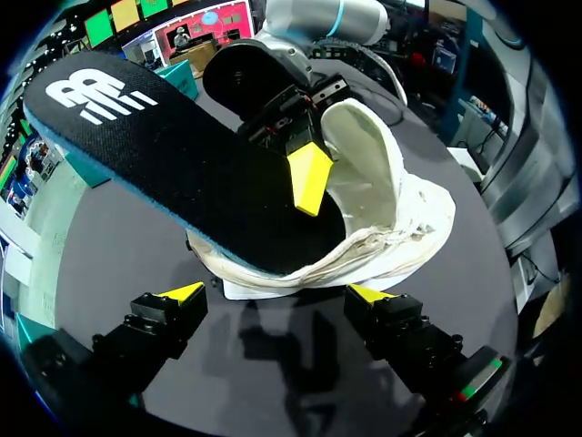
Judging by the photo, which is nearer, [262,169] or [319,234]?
[262,169]

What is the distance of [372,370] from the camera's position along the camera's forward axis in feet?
0.438

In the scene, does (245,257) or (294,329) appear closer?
(245,257)

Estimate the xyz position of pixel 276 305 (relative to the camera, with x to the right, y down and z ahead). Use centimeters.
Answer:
(-0.8, 8.9, 18.2)

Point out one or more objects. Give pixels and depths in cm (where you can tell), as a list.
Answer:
- insole [181,145]: 6.8 cm
- shoe [400,210]

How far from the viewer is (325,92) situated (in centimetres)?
12.9

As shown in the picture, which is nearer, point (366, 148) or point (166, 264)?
point (366, 148)

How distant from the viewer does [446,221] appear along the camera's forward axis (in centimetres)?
14.7

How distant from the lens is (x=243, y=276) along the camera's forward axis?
0.403 feet

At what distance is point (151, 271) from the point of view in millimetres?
207

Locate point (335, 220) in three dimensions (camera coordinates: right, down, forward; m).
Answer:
(0.039, 0.002, 0.147)

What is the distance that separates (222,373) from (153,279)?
148mm

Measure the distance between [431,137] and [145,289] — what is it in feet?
1.960

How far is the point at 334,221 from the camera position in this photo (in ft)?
0.478

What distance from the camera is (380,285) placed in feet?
0.549

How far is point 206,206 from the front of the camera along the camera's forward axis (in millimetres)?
73

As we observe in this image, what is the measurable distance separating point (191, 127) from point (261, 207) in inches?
2.06

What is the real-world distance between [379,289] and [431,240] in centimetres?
7.1
